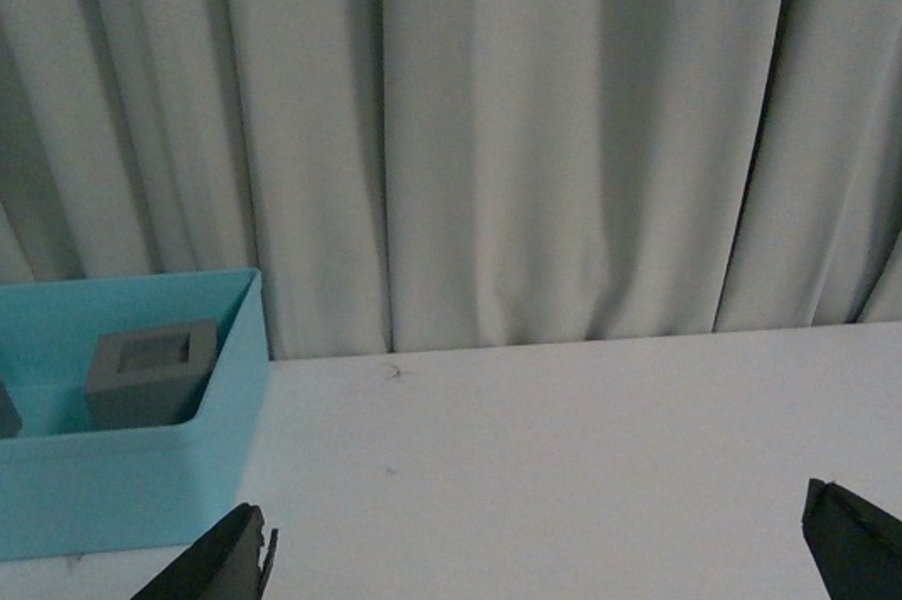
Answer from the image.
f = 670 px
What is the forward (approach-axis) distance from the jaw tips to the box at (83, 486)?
239 millimeters.
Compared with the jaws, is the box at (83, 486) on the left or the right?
Left.
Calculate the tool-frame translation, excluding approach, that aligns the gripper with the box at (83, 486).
Left by 236 millimeters, down by 204 millimeters.
